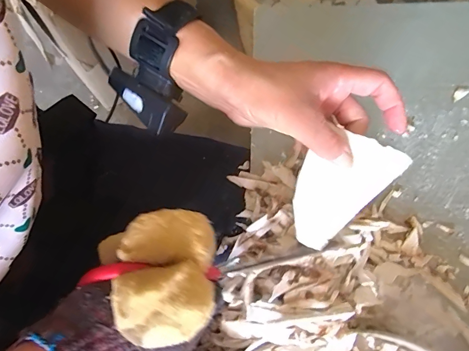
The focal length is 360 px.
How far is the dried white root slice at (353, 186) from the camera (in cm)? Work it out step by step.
Edges: (296, 238), (393, 147)
Physical span ≈ 10.2 cm
Apparent span = √((393 - 296)² + (238 - 147)²) = 133 px
Distance from the camera = focal length × physical span / apparent span = 360 × 10.2 / 133 = 27.6 cm
